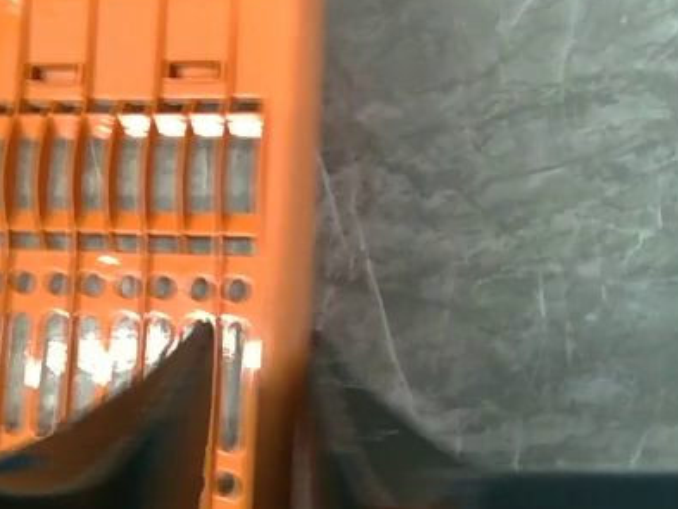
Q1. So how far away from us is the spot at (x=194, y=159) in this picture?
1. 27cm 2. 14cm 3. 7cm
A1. 1

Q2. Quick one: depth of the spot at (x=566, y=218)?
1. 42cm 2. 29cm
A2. 2

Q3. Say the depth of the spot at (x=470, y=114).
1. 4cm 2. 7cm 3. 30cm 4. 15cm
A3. 3

